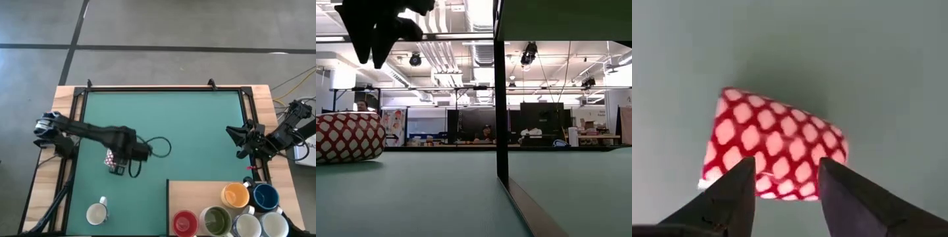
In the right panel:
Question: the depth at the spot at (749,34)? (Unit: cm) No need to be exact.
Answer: 23

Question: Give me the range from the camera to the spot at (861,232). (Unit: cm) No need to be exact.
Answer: 7

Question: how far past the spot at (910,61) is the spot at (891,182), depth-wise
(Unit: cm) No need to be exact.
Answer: 6

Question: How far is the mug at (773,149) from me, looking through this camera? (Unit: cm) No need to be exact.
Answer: 19

